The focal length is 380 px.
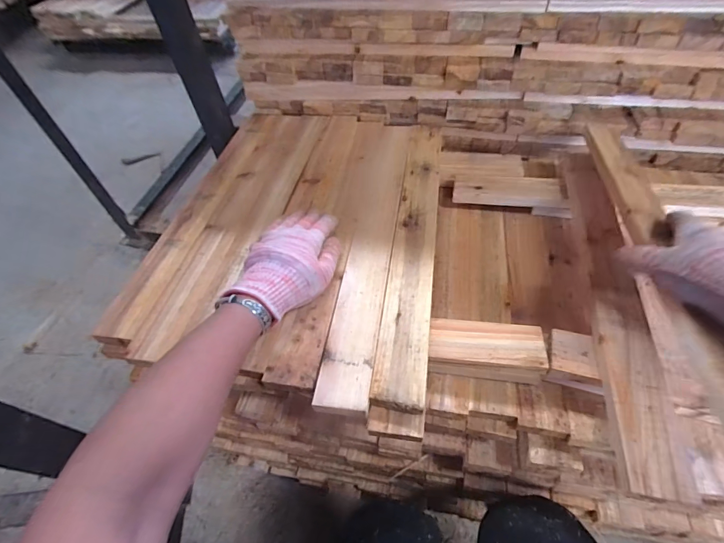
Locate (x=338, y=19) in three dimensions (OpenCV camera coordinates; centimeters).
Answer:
(-3.7, -39.7, 60.5)

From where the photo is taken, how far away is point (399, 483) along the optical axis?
581mm

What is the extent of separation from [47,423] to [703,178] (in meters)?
0.990

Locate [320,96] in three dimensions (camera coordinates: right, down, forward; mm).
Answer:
(-76, -323, 709)

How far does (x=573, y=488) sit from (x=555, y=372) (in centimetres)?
14.4

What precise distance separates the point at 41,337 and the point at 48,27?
6.351ft

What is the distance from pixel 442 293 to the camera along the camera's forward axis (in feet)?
1.710

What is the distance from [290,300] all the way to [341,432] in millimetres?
201

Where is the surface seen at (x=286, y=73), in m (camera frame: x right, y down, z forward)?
(-0.135, -0.353, 0.687)

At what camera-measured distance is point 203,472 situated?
2.748 feet

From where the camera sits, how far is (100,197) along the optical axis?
3.180 ft

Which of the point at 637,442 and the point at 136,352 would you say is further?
the point at 136,352

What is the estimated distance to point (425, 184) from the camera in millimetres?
561

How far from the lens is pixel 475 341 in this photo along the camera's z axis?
427 mm

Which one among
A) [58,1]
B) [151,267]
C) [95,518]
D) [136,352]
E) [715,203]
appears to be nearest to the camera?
[95,518]

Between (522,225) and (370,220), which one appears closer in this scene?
(370,220)

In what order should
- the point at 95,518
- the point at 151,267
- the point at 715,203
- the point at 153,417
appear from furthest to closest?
the point at 715,203
the point at 151,267
the point at 153,417
the point at 95,518

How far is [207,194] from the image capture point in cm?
58.4

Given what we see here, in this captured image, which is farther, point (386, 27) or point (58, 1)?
point (58, 1)

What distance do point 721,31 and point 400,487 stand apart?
0.786 metres

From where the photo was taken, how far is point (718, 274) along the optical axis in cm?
30.7

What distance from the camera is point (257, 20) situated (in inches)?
24.88

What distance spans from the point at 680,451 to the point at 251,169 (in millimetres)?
631
